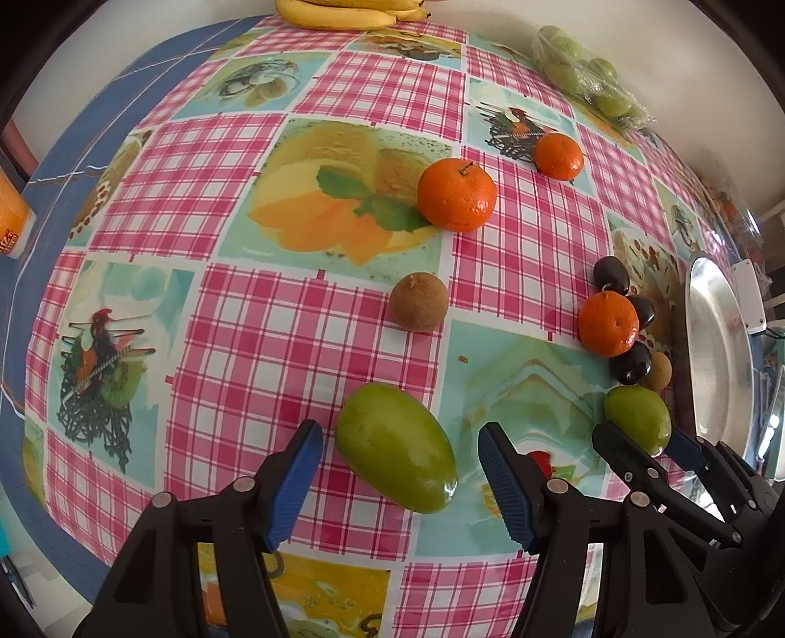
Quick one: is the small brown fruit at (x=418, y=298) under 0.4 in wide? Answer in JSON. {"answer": false}
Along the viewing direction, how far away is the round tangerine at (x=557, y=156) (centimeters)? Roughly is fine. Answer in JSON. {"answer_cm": 15}
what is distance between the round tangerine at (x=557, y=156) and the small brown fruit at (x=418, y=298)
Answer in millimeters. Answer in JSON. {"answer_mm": 150}
